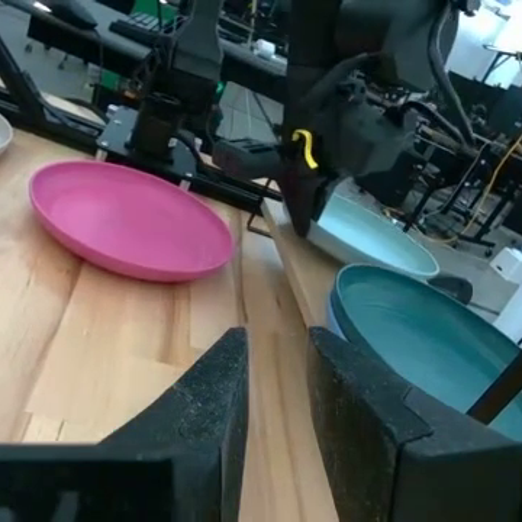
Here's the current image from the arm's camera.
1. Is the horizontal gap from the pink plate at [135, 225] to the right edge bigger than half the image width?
yes
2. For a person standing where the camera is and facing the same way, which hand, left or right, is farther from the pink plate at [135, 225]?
right
